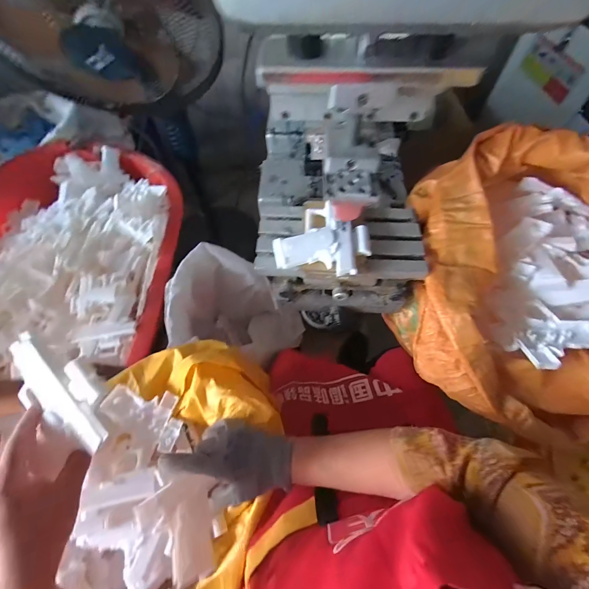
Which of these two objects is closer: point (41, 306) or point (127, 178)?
point (41, 306)

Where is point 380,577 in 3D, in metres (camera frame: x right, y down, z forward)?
(0.059, 0.193, 0.201)

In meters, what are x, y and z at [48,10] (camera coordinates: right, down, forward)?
(-0.449, -0.520, 0.539)

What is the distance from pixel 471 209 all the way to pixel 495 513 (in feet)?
1.175

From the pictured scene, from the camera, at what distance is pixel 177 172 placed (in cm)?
133.8

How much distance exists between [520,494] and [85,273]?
90.1 cm

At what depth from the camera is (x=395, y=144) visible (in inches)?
26.93

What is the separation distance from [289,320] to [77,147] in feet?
2.890

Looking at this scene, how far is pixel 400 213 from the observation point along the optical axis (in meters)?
0.464

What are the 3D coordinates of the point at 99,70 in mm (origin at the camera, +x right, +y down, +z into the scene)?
(-410, -470, 618)

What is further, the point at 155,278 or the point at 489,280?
the point at 155,278

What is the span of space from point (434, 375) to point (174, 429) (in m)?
0.387

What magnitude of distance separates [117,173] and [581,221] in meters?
1.166

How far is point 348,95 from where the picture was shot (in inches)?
10.97

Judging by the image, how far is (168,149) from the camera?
4.164ft

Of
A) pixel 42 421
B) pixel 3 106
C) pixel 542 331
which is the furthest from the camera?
pixel 3 106

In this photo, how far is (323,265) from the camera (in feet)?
1.281

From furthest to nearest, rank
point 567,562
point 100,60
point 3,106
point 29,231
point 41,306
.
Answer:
point 3,106, point 29,231, point 41,306, point 100,60, point 567,562

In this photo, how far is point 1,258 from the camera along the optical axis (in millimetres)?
710

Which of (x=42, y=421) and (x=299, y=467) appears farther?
(x=299, y=467)

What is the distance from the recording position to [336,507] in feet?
1.127

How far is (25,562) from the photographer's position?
0.224 m

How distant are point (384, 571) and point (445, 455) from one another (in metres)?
0.121
